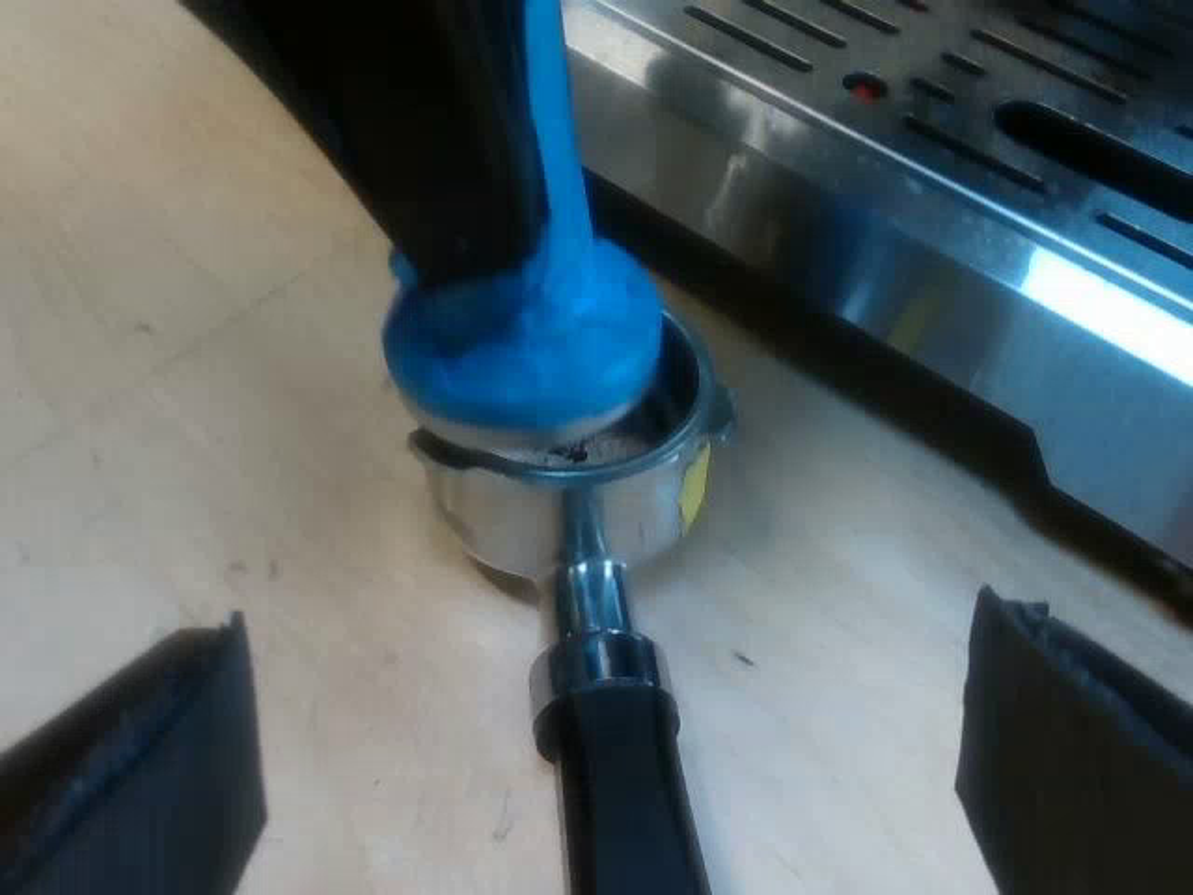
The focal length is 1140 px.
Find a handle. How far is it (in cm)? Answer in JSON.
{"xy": [606, 737], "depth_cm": 19.3}
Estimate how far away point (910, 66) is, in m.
0.28
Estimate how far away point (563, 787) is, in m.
0.19
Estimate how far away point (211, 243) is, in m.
0.30
